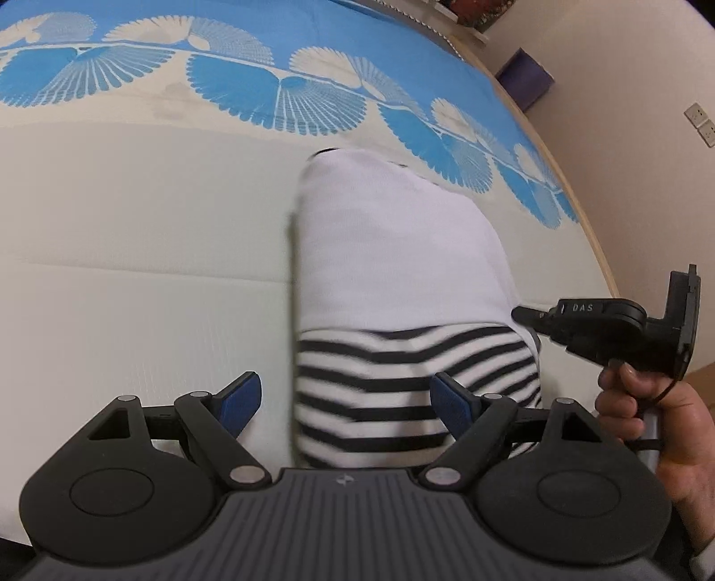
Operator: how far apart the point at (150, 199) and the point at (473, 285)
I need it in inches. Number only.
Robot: 9.6
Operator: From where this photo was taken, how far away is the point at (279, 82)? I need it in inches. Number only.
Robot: 14.9
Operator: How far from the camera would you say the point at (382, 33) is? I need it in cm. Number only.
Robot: 68.9
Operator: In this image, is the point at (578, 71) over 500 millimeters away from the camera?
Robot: yes
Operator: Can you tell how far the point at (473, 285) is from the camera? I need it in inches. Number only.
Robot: 7.9
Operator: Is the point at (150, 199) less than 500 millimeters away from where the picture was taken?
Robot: yes
